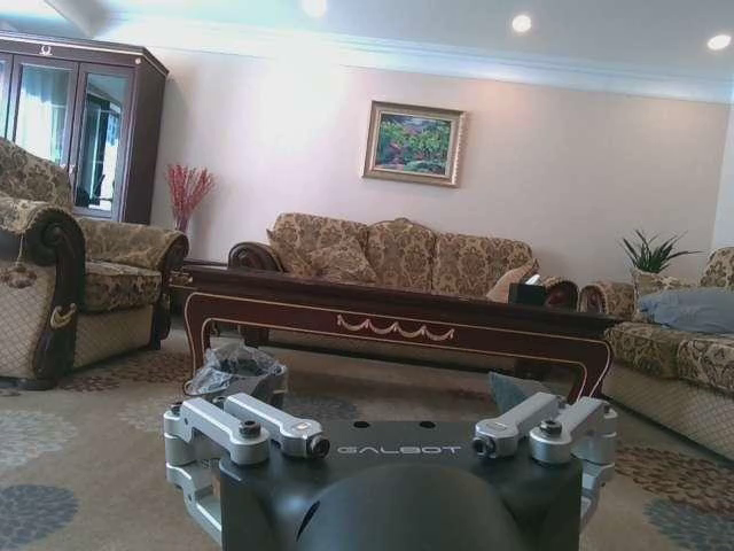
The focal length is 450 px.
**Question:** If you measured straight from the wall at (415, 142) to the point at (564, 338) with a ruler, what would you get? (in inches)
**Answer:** approx. 99.3 inches

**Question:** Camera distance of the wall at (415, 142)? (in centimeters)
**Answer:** approx. 381.6 centimeters

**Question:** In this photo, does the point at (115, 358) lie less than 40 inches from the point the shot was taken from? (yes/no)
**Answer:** no

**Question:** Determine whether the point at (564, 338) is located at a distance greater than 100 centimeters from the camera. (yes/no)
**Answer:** yes

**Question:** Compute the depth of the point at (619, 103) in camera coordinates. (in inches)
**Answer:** approx. 148.8 inches

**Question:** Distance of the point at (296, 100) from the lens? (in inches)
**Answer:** approx. 151.5 inches

